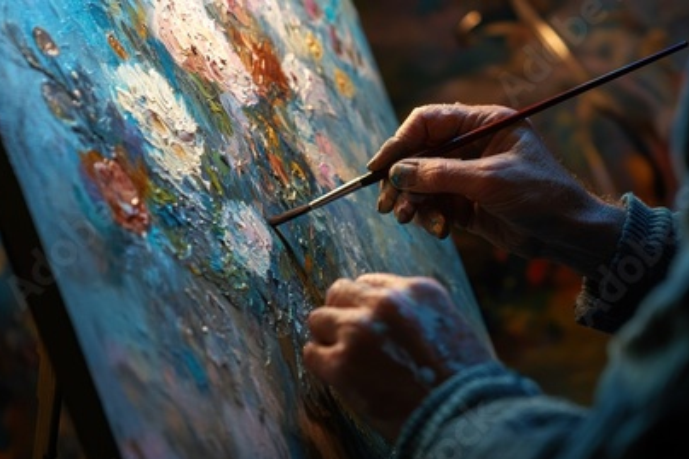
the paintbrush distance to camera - 103.0 centimeters
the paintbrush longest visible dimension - 28.5 centimeters
